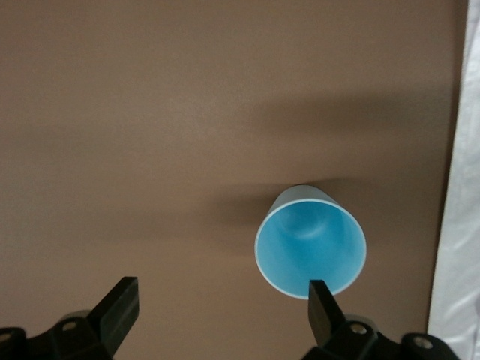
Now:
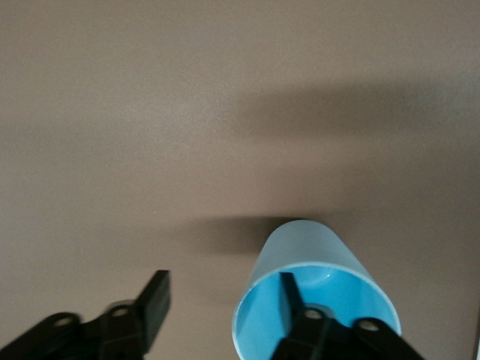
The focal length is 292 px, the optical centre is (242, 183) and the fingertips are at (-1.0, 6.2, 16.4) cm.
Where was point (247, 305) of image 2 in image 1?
[262, 239]
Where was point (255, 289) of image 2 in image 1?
[266, 226]
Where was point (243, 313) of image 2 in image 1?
[257, 244]
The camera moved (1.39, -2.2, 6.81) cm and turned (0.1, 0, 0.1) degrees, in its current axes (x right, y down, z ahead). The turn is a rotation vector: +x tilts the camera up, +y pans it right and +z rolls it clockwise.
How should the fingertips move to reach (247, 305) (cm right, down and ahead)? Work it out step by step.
Same point in image 1: (262, 239)
Lens distortion: small
Without the rotation = (262, 239) rotated by (-0.1, 0, -0.1) degrees = (262, 239)
Disparity in y = 239 - 305 = -66 px
Pixels from centre = 239 - 183 = 56 px
Depth = (focal length · move down - pixels from centre · move ahead) / disparity = (292 · (-2.2) - 56 · 6.81) / (-66) = (-642.4 - 381.36) / (-66) = -1023.76 / (-66) = 15.5 cm
Right of the camera = (x - centre x) · depth / focal length = (247 - 242) · 15.5 / 292 = 0.3 cm
Down from the camera = (y - centre y) · depth / focal length = (305 - 183) · 15.5 / 292 = 6.5 cm
From the fingertips = (right, down, depth) - fingertips = (0.3, 6.5, 15.5) - (-1.0, 6.2, 16.4) = (1.3, 0.3, -0.9) cm
Between the fingers? yes
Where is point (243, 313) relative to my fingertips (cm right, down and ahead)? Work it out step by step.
Same point in image 1: (257, 244)
Lens distortion: small
Without the rotation = (257, 244) rotated by (-0.1, 0, -0.1) degrees = (257, 245)
Disparity in y = 245 - 313 = -68 px
Pixels from centre = 245 - 183 = 62 px
Depth = (focal length · move down - pixels from centre · move ahead) / disparity = (292 · (-2.2) - 62 · 6.81) / (-68) = (-642.4 - 422.22) / (-68) = -1064.62 / (-68) = 15.7 cm
Right of the camera = (x - centre x) · depth / focal length = (243 - 242) · 15.7 / 292 = 0.1 cm
Down from the camera = (y - centre y) · depth / focal length = (313 - 183) · 15.7 / 292 = 7.0 cm
From the fingertips = (right, down, depth) - fingertips = (0.1, 7.0, 15.7) - (-1.0, 6.2, 16.4) = (1.1, 0.8, -0.7) cm
Between the fingers? yes
